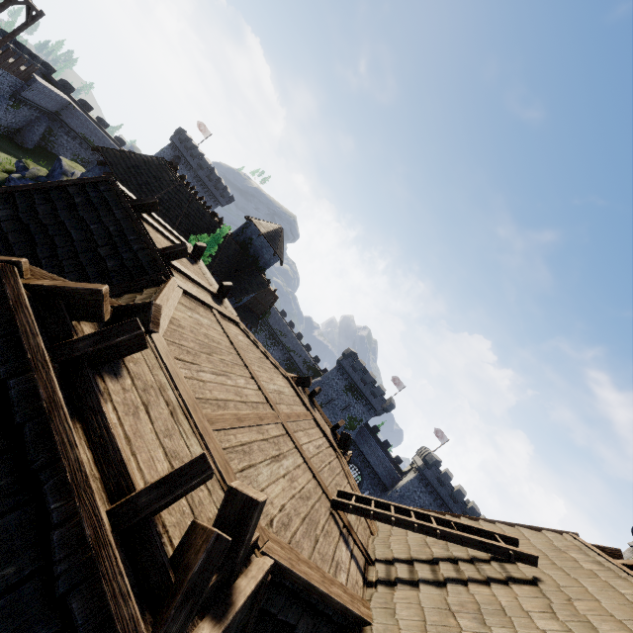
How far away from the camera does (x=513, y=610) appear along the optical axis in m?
3.77

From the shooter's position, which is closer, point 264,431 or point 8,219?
point 264,431

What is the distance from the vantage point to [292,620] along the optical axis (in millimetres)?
3037

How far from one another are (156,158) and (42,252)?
2229 cm

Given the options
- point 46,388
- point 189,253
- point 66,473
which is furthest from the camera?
point 189,253

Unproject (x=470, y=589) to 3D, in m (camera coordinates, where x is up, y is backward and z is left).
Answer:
(-3.65, -4.22, -2.05)

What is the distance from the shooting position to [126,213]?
634 centimetres

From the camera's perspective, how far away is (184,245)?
6.39 metres

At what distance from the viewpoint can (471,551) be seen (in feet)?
17.5

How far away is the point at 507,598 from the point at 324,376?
49.3 meters

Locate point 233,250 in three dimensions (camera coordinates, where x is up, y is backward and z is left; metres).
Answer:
(6.49, -31.25, 8.15)

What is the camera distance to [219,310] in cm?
725

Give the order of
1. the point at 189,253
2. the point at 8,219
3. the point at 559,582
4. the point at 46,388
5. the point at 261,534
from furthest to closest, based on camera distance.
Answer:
the point at 189,253 > the point at 8,219 > the point at 559,582 > the point at 261,534 > the point at 46,388

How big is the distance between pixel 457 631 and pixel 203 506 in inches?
129

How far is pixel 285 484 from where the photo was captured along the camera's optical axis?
4.34m

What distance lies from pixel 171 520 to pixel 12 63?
4869 cm

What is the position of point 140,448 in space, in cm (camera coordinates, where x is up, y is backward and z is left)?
(-101, -241, 134)

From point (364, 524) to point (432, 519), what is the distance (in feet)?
5.26

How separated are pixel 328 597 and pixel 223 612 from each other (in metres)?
1.75

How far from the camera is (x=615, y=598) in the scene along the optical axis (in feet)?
12.9

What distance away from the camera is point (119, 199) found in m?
6.50

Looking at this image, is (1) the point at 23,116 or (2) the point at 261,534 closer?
(2) the point at 261,534

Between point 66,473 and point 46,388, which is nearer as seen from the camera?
point 66,473
